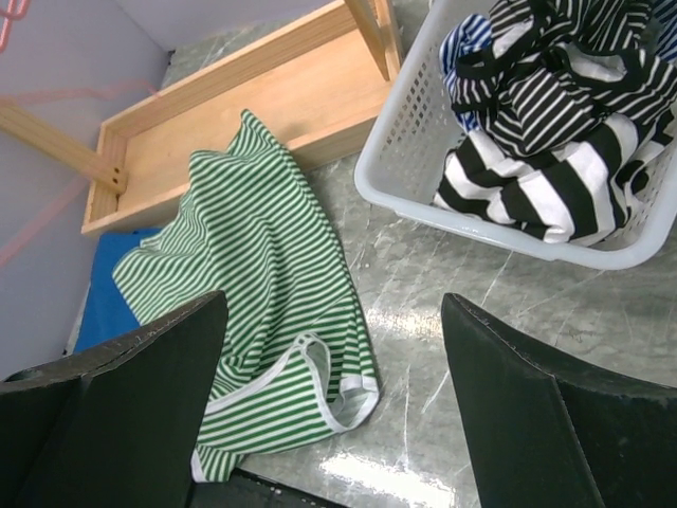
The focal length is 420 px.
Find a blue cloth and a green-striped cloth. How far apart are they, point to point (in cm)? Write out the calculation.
Blue cloth: at (109, 318), depth ≈ 61.2 cm
Green-striped cloth: at (250, 235), depth ≈ 55.6 cm
Offset in the image plane ≈ 25.3 cm
Depth offset = 61.2 - 55.6 = 5.6 cm
Straight-line distance = sqrt(offset in the image plane^2 + depth offset^2) = sqrt(25.3^2 + 5.6^2) = 25.9 cm
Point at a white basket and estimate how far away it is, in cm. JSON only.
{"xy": [400, 164], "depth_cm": 44.7}
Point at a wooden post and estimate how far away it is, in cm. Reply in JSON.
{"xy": [24, 126], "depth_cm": 60.6}
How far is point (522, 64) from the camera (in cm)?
33.1
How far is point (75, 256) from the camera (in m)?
0.739
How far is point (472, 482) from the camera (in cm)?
37.9
